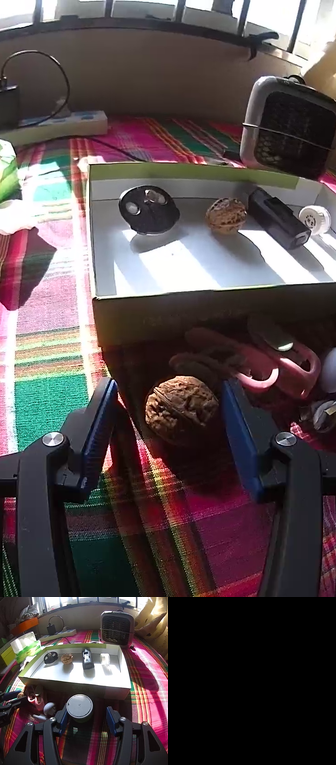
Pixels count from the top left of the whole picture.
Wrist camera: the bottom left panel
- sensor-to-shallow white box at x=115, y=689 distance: 10.4 centimeters
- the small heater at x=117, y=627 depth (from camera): 19.5 centimeters
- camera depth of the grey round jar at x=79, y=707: 9.6 centimeters
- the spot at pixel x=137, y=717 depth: 9.9 centimeters
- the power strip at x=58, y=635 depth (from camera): 39.6 centimeters
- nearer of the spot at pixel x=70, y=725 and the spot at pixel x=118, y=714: The spot at pixel x=118, y=714
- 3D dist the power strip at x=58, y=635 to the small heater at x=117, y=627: 33.5 centimeters
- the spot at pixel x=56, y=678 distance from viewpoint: 17.6 centimeters
